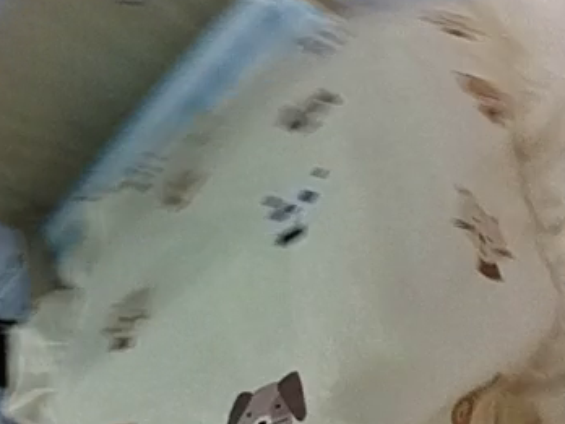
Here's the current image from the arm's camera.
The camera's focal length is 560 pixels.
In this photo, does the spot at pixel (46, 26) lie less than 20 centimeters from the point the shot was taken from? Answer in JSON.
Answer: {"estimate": false}
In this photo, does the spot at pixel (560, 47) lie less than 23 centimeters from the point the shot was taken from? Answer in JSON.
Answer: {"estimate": false}
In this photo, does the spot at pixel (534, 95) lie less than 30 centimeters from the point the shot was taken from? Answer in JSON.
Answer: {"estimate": false}
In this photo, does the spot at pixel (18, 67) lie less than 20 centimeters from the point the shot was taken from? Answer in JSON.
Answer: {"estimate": false}
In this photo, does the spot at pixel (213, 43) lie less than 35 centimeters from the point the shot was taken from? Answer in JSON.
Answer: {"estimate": false}
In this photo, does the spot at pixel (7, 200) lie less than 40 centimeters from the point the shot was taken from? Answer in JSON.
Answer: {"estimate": false}
